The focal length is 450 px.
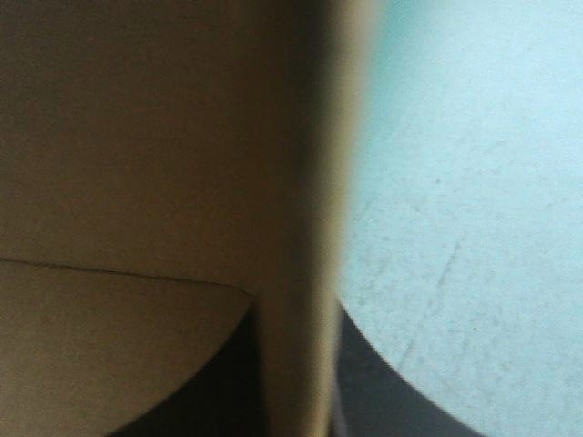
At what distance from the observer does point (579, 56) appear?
274 mm

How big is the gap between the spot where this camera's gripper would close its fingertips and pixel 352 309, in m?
0.069

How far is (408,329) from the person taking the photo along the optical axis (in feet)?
0.596

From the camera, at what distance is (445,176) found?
0.222 m

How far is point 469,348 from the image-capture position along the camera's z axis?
177mm

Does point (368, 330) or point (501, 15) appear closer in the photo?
point (368, 330)

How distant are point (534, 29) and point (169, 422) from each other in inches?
12.33

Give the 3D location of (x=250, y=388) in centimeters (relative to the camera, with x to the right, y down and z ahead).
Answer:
(-0.6, 3.1, 7.3)

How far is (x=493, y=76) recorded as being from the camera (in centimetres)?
26.1

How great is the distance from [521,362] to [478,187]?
0.082 metres

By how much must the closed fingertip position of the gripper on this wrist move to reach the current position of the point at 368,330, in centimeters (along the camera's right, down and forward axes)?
(3.0, 2.1, 5.8)

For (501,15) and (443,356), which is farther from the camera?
(501,15)

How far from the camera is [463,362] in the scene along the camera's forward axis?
174mm

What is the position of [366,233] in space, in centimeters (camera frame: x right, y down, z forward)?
(3.4, 1.6, 20.4)

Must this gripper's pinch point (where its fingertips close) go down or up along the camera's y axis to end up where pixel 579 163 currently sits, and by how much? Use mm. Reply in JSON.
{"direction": "up", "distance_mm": 49}

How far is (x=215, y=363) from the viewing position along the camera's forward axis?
0.264 feet

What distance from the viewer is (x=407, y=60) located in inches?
10.55

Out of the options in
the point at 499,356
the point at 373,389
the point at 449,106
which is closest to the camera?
the point at 373,389

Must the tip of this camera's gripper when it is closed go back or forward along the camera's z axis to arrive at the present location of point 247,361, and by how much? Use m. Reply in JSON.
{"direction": "back", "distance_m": 0.041}

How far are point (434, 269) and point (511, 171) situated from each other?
7.1 cm

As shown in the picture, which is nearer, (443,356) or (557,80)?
(443,356)

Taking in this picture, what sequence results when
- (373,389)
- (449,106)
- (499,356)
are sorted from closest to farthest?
(373,389) < (499,356) < (449,106)

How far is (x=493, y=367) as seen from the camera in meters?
0.173

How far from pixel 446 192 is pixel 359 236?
0.050m

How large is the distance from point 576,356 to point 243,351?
0.508 feet

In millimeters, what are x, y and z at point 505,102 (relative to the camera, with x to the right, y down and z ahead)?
(118, -52, 250)
